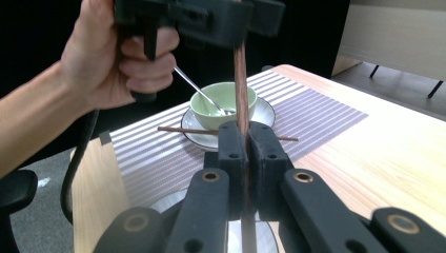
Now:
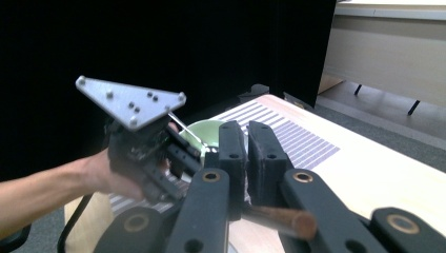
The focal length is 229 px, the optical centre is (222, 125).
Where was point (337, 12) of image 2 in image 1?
out of view
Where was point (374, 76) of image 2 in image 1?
[394, 55]
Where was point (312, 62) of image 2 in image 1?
[328, 40]
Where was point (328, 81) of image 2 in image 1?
[342, 63]
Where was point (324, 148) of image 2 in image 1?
[349, 115]
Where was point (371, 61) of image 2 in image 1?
[392, 39]
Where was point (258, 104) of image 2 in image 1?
[274, 74]
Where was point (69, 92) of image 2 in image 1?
hidden
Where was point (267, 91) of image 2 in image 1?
hidden
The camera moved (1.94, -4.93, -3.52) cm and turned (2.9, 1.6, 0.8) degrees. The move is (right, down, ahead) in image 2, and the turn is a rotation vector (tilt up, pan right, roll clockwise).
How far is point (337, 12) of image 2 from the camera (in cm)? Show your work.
In image 1: out of view, so can't triangulate
Estimated depth ≈ 150.3 cm
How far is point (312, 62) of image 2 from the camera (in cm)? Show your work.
In image 1: (328, 40)
Lens distortion: small
Corrected for the turn = (328, 40) rotated by (-2.9, -1.6, -0.8) degrees = (318, 53)
Shift in y = 53 − 62 = -9 px, too small to triangulate
Estimated depth ≈ 142.8 cm
